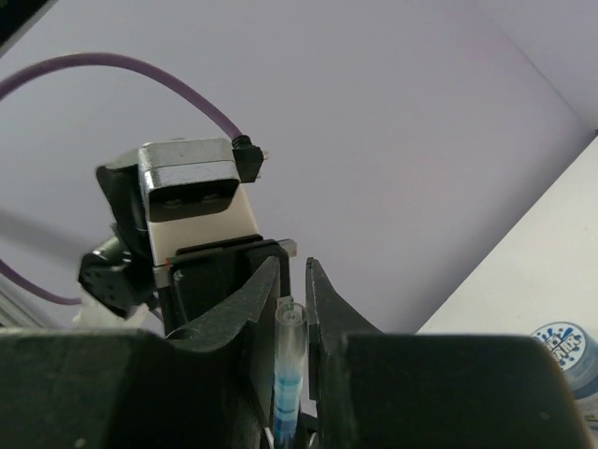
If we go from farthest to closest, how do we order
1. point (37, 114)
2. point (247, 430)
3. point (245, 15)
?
point (245, 15)
point (37, 114)
point (247, 430)

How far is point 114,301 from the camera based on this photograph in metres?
0.27

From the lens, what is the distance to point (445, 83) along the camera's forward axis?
0.73 metres

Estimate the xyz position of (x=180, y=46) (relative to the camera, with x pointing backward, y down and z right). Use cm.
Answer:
(-64.4, -31.0, -22.4)

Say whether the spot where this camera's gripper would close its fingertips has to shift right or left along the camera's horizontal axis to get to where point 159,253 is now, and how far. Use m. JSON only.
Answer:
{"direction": "left", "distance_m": 0.072}

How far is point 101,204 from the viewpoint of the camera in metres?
0.61

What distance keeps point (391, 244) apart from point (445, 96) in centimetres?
31.5

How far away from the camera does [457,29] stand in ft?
2.40

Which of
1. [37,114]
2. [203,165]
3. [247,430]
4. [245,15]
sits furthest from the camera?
[245,15]

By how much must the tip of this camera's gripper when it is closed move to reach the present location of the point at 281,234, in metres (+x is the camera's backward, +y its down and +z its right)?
(-0.542, 0.004, -0.042)

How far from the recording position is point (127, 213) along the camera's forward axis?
228 mm

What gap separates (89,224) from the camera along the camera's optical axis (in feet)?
2.00

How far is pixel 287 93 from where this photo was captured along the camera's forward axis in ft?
2.24

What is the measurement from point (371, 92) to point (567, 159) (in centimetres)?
44.9

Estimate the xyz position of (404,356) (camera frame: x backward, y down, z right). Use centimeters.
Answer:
(-3.2, 1.2, 0.9)

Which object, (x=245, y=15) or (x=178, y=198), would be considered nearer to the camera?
(x=178, y=198)

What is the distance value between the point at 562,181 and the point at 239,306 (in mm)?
742

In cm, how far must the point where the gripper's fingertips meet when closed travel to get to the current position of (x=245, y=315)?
6.2

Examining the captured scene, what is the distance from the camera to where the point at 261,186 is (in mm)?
681

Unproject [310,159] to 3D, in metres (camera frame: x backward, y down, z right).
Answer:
(-0.694, -0.118, 0.007)

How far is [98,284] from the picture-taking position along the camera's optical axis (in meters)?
0.27

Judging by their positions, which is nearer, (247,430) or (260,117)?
(247,430)

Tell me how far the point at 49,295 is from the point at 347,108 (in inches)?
24.23

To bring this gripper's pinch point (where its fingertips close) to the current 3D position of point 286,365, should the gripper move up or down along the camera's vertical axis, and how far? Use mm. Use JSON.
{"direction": "down", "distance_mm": 25}

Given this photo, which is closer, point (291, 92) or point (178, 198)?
point (178, 198)

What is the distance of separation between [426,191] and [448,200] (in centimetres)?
4.9

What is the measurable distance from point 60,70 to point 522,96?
0.87 meters
